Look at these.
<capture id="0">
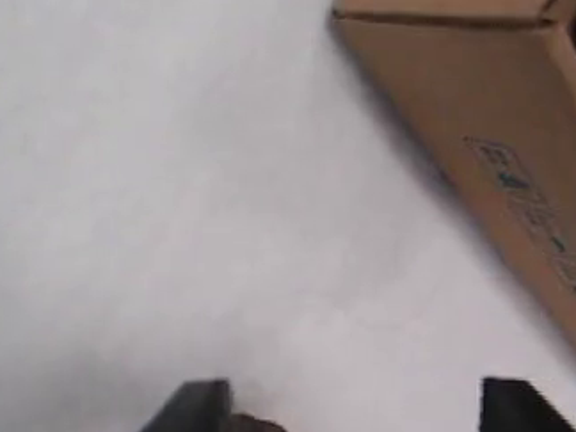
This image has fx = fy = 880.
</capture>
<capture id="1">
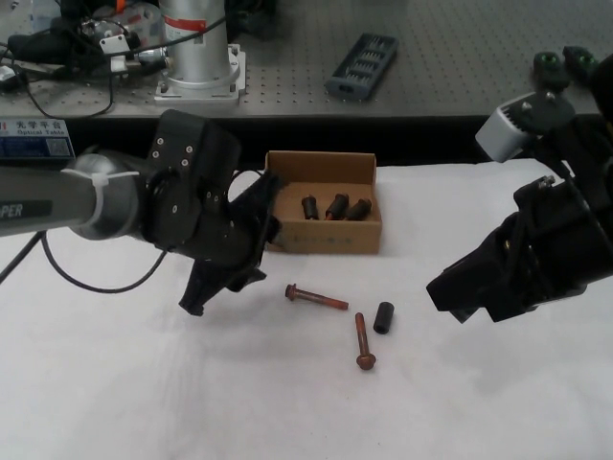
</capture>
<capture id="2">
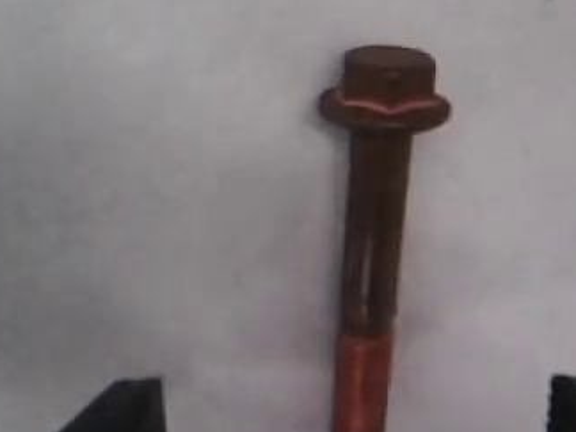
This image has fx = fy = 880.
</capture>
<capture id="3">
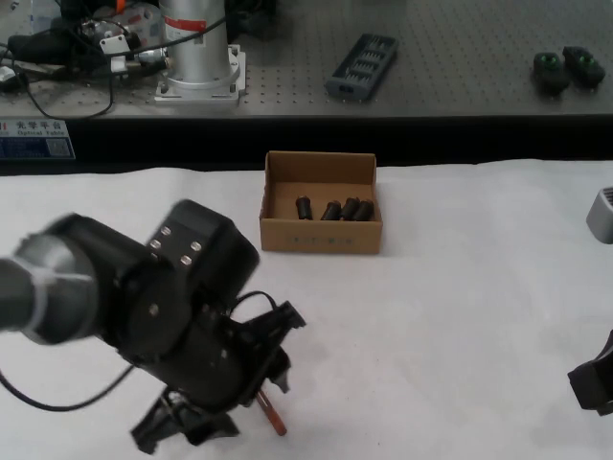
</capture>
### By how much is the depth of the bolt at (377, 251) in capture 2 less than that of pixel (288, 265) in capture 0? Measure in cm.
2.9 centimeters

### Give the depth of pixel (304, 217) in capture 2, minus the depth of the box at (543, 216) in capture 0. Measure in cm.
-3.1 centimeters

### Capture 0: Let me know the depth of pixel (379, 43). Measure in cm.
16.3 centimeters

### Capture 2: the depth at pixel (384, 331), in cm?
15.6 centimeters

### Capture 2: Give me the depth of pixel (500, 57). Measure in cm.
15.3 centimeters

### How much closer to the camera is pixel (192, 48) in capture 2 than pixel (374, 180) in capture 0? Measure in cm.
5.2 centimeters

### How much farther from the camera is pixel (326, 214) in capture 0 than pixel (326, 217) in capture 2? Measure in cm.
3.0 centimeters

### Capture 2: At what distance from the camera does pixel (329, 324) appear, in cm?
15.9 centimeters

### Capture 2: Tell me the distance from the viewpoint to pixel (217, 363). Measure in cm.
15.4 centimeters

